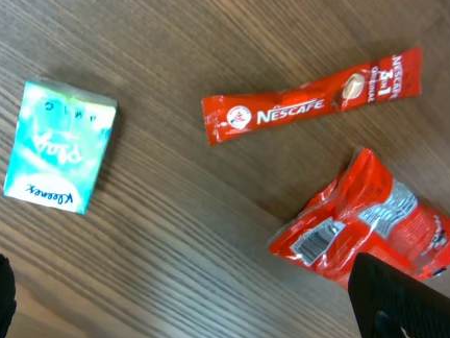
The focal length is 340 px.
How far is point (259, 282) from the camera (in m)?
0.288
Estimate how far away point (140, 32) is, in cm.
20.5
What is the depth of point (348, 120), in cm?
24.5
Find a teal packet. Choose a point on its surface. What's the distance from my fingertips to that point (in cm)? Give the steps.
Where the fingertips would meet: at (178, 273), depth ≈ 9.5 cm
Teal packet: at (67, 115), depth ≈ 18.9 cm
Ahead = object depth - fingertip depth = 18.9 - 9.5 = 9.4 cm
Right of the fingertips ≈ -6.3 cm
Down from the fingertips ≈ -5.5 cm
Straight-line distance = √(ahead² + right² + down²) = √(9.4² + (-6.3)² + (-5.5)²) = 12.6 cm
